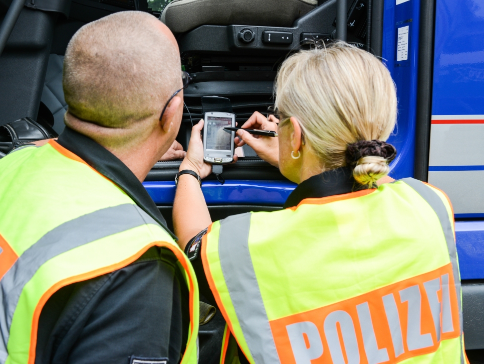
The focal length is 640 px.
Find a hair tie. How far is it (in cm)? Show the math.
Pixel: (369, 151)
Opposite edges: (346, 152), (395, 148)
Size in pixels = √((395 - 346)² + (152 - 148)²) = 49 px
Real size ≈ 7.9 cm
Distance = focal length × real size / size in pixels = 640 × 7.9 / 49 = 103.2 cm
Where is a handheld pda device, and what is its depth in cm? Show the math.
Pixel: (219, 137)
Opposite edges: (219, 112), (219, 164)
Size in pixels = 164 - 112 = 52 px
Real size ≈ 11.9 cm
Distance = focal length × real size / size in pixels = 640 × 11.9 / 52 = 146.5 cm
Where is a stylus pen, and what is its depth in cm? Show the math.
Pixel: (254, 131)
Opposite edges: (223, 128), (276, 134)
Size in pixels = √((276 - 223)² + (134 - 128)²) = 53 px
Real size ≈ 11.9 cm
Distance = focal length × real size / size in pixels = 640 × 11.9 / 53 = 143.7 cm
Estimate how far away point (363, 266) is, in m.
0.999
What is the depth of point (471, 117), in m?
1.339
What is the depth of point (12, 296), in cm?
83.7
